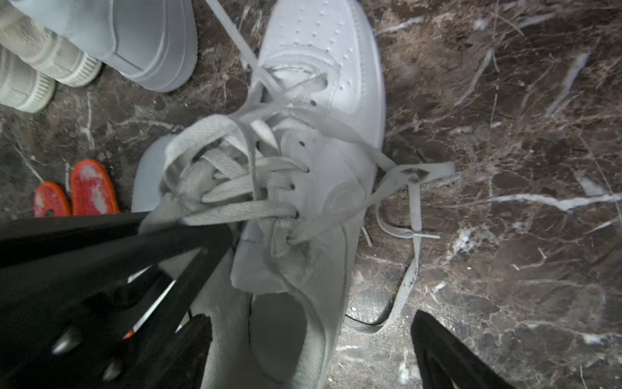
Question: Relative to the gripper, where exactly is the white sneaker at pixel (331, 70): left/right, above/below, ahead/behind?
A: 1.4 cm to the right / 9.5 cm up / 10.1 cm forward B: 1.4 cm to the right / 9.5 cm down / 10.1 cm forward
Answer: A

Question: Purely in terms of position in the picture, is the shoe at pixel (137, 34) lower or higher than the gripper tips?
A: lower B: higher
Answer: B

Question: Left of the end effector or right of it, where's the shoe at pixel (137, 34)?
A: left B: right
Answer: A

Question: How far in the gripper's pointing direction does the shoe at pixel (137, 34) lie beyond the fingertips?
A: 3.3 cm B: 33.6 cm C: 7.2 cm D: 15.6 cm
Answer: D

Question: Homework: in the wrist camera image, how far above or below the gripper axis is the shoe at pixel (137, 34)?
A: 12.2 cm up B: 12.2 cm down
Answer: A

